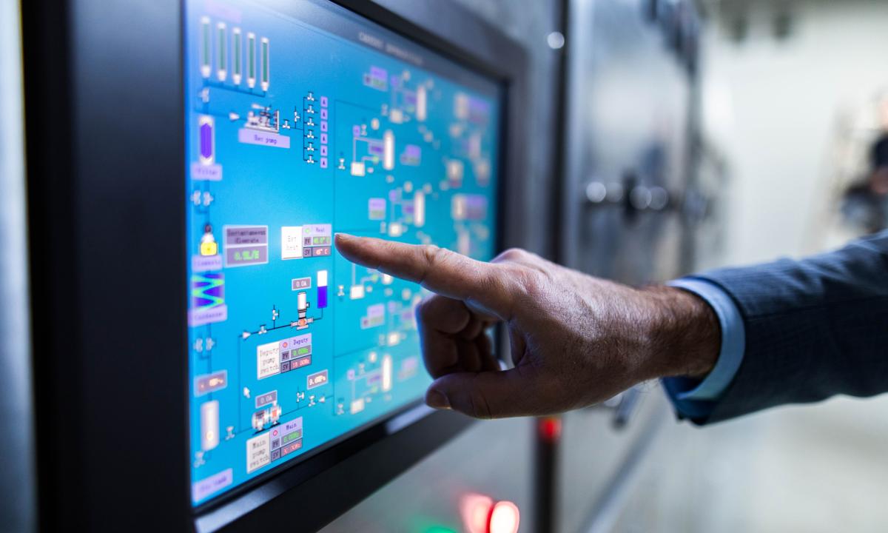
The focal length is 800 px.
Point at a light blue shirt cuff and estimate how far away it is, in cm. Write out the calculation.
Position in the image: (725, 355)
Endpoints: (698, 416), (720, 288)
Size in the image = √((720 − 698)² + (416 − 288)²) = 130 px
Real size ≈ 7.0 cm
Depth = focal length × real size / size in the image = 800 × 7.0 / 130 = 43.1 cm
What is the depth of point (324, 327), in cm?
33.6
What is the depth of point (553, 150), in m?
0.574
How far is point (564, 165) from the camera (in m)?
0.571
